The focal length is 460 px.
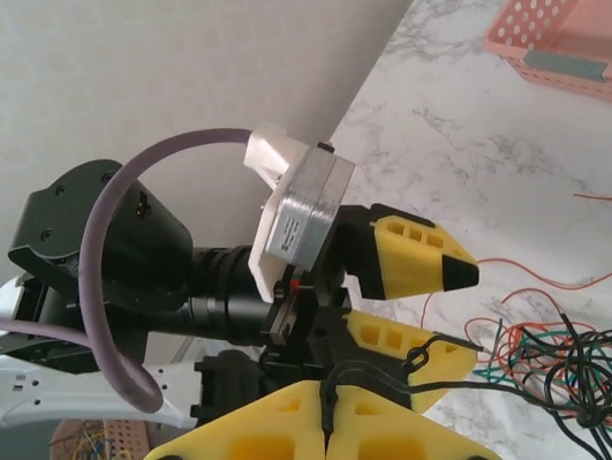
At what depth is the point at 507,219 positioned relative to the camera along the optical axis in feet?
1.52

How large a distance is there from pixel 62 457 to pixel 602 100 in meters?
0.99

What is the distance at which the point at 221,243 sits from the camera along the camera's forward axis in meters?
0.81

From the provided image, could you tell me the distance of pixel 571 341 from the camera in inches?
14.69

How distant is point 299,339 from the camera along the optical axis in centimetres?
22.5

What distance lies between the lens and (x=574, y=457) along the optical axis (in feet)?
1.13

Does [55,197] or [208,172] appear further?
[208,172]

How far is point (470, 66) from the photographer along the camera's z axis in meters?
0.58

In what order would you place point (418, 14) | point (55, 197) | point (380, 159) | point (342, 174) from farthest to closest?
point (418, 14), point (380, 159), point (55, 197), point (342, 174)

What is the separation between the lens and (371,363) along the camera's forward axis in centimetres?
19.6

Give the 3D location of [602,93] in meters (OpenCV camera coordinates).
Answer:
(0.279, -0.128, 0.415)

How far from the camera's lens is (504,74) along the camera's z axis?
1.744ft

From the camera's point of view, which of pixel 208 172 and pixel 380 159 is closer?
pixel 380 159

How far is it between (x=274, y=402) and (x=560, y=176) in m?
0.45

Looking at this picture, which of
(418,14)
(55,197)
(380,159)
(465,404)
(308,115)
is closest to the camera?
(55,197)

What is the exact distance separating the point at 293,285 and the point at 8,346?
0.651 ft

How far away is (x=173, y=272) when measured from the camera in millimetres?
240

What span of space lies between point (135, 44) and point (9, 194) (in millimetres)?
252

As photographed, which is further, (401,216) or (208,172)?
(208,172)

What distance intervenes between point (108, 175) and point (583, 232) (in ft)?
1.28

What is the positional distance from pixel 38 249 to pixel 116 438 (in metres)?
0.68

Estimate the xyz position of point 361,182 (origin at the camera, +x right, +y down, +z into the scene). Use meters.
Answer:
(0.080, -0.068, 0.654)

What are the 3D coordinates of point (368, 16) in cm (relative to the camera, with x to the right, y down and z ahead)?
(10.5, -36.0, 76.4)
